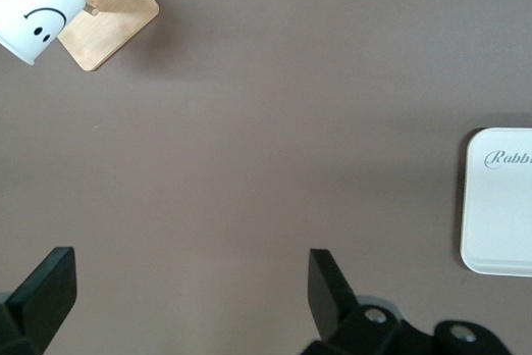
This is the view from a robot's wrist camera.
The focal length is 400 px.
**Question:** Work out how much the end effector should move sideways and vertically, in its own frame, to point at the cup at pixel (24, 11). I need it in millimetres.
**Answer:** 161mm to the left, 142mm up.

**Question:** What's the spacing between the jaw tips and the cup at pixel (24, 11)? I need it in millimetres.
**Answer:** 291mm.

